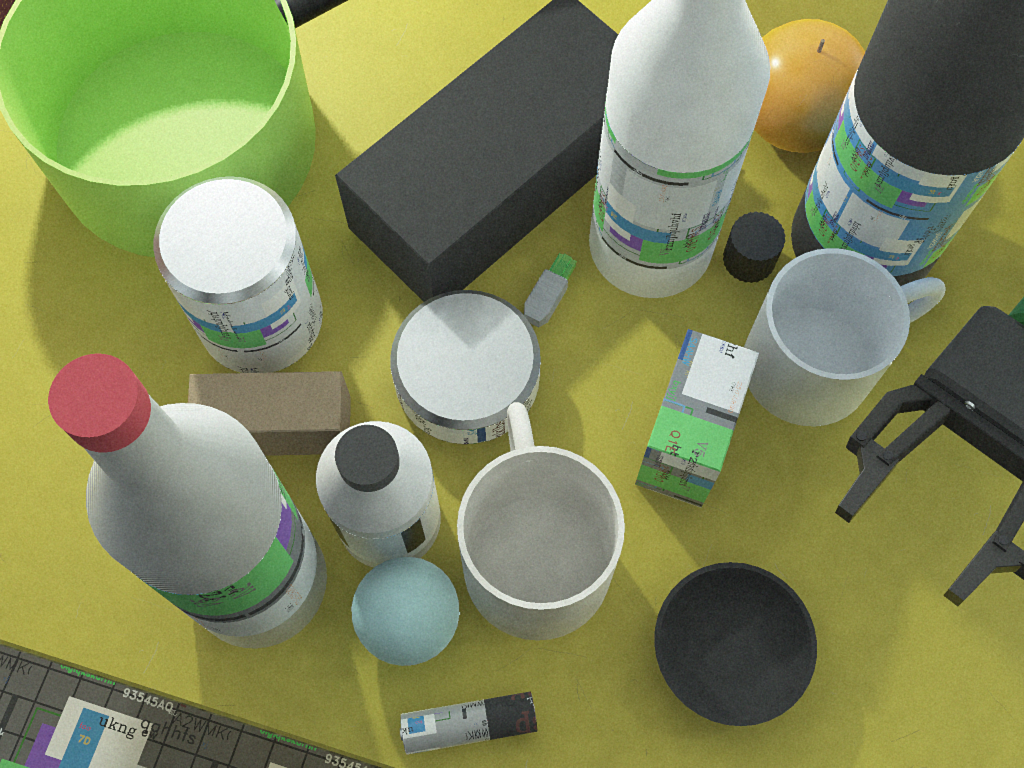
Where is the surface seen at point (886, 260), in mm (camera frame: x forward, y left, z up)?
(717, -209, 69)

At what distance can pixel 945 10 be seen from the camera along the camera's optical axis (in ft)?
1.799

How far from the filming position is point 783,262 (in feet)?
2.567

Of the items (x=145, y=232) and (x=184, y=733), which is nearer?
(x=145, y=232)

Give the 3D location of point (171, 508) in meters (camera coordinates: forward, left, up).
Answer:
(0.497, 0.132, -0.048)

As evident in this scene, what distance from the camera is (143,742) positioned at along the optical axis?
1309 millimetres

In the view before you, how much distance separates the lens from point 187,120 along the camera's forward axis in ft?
2.667

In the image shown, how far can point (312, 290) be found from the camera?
72.7 centimetres

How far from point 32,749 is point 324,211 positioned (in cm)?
79.3

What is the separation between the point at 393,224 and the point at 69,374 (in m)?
0.306

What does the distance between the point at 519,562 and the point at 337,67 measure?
346mm

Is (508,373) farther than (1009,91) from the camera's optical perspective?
Yes

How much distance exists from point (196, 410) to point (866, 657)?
15.33 inches

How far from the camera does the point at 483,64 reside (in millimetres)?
753

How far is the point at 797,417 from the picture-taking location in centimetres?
73.6

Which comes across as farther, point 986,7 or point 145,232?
point 145,232

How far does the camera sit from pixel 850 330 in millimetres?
762
